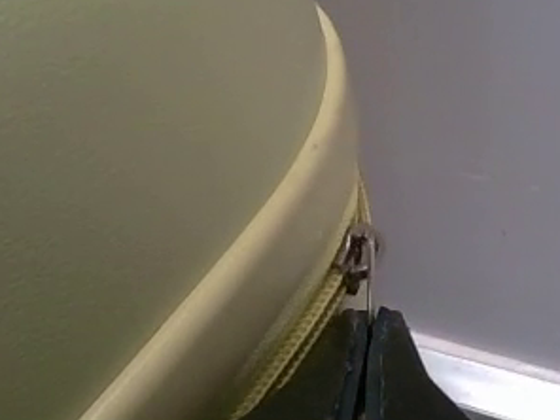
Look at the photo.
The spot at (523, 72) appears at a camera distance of 181 millimetres.
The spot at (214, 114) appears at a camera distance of 103 millimetres.
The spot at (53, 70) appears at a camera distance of 88 millimetres.
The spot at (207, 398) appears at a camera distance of 111 millimetres.
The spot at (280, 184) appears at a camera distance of 115 millimetres.
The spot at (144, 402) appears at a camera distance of 101 millimetres.
